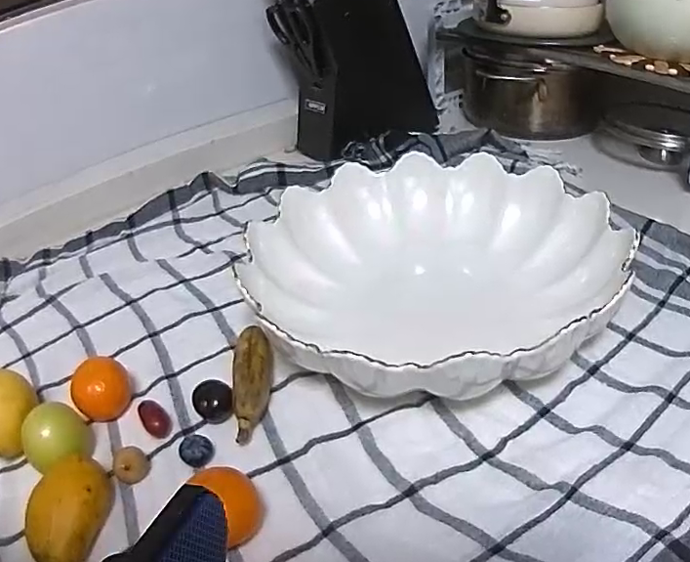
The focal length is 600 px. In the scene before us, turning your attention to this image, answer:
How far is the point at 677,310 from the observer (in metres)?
0.41

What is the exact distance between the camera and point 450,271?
19.35 inches

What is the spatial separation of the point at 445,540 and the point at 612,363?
180 millimetres

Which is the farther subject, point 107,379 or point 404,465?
point 107,379

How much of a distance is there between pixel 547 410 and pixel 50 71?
1.968 feet

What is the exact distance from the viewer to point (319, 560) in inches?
11.37

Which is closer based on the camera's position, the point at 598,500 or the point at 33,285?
the point at 598,500

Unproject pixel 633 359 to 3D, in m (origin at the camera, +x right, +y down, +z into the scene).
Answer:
(0.198, 0.054, 0.380)

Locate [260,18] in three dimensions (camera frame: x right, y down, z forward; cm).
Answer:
(-11.6, -32.2, 69.4)

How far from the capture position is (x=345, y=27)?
2.072ft

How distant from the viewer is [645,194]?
59.3 cm

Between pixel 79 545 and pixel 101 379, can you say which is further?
pixel 101 379

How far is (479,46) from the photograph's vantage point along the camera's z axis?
0.73m

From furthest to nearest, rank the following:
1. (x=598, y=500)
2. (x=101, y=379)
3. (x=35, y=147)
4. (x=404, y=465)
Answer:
(x=35, y=147)
(x=101, y=379)
(x=404, y=465)
(x=598, y=500)

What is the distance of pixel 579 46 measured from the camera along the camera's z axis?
2.136ft

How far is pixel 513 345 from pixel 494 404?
5.4 centimetres

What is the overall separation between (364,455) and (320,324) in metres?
0.12

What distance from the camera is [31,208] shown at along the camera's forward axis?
2.064ft

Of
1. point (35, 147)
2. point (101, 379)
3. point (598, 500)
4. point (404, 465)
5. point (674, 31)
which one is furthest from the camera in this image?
point (35, 147)

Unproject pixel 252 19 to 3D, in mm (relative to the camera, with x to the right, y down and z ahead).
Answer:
(-125, -319, 689)

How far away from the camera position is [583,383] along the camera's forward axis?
0.37 metres

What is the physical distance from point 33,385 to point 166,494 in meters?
0.18

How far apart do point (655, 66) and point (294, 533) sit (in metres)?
0.58
